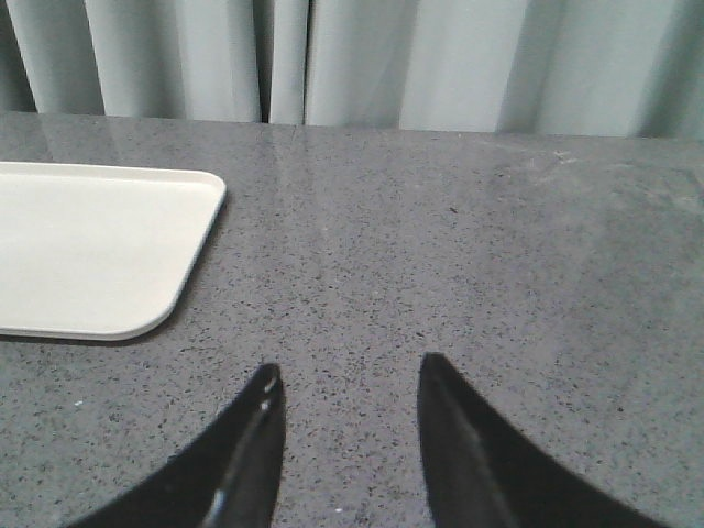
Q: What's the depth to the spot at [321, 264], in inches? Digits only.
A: 16.8
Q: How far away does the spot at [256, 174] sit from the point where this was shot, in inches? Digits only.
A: 21.6
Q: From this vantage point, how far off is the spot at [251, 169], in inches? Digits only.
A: 21.8
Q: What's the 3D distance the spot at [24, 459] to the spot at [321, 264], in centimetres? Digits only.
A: 22.8
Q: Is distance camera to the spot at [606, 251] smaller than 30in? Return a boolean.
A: True
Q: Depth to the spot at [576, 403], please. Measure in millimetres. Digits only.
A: 324
